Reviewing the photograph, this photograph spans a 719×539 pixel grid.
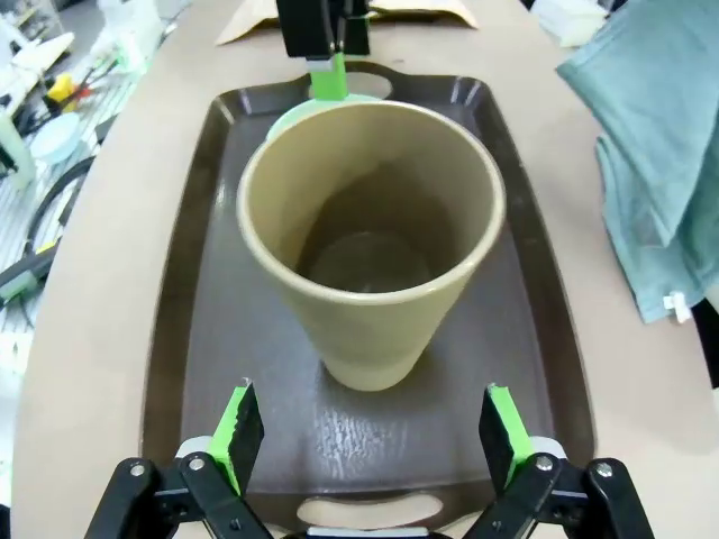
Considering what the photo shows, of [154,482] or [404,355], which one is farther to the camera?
[404,355]

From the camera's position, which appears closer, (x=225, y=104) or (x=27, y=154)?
(x=225, y=104)

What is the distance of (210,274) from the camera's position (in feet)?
0.983

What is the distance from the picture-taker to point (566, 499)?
0.271 feet

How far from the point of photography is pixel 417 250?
0.216 meters

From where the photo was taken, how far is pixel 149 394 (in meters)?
0.235

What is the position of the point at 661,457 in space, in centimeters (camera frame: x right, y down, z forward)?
(21.5, 13.0, 22.0)

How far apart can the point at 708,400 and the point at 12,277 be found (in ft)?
2.673

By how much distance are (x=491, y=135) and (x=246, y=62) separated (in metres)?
0.318

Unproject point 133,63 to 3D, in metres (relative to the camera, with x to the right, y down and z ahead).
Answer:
(-0.505, -0.470, 0.700)

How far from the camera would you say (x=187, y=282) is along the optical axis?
29.1 cm

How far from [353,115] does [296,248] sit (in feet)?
0.223

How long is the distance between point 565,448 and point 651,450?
0.077 metres

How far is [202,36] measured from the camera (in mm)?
505

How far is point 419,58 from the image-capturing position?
1.433ft

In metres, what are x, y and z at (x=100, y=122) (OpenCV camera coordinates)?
(-0.522, -0.309, 0.645)

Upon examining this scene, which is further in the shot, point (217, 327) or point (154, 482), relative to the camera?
point (217, 327)

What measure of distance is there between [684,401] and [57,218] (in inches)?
32.92

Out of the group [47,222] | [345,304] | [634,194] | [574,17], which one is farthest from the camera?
[574,17]

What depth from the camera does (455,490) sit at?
22.2 cm

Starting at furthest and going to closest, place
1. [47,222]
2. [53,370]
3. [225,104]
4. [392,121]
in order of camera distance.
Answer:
[47,222], [225,104], [53,370], [392,121]

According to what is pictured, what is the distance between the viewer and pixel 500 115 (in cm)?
34.3

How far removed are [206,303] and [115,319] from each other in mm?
86
